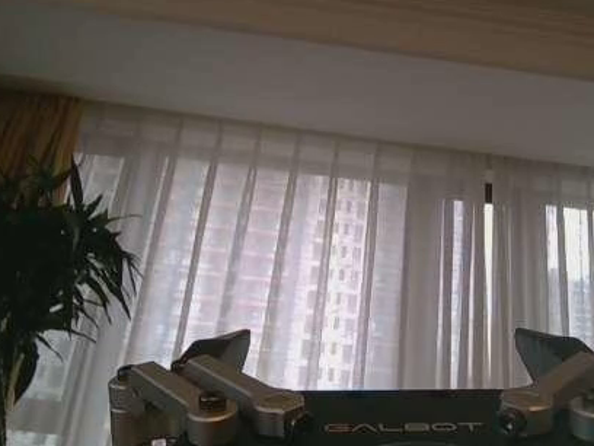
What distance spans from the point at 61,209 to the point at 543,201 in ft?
6.928

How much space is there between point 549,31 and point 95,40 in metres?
1.601

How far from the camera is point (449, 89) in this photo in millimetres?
2067

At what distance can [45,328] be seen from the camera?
5.946 feet

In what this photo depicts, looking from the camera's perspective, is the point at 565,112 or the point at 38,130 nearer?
the point at 565,112

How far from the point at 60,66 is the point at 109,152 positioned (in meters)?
0.503

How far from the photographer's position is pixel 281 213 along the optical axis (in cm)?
262.5

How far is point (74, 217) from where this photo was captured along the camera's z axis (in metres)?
1.686

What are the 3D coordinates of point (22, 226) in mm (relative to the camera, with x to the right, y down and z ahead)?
(-764, 8, 1688)

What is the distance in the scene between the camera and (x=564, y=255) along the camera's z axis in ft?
8.527

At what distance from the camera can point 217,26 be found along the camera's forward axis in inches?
75.42

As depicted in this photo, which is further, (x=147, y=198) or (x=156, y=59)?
(x=147, y=198)

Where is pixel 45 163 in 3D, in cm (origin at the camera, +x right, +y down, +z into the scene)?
(-100.7, -24.1, 241.8)

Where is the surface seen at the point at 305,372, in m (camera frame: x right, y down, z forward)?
(0.038, 0.614, 2.395)

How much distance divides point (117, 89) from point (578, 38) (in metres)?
1.816

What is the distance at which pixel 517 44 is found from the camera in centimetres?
189.8

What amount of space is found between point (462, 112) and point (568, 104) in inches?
15.74

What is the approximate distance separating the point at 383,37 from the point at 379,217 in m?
0.947

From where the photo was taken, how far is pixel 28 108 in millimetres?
2618

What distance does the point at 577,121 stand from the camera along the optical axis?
215.6cm

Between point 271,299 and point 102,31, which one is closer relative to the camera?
point 102,31
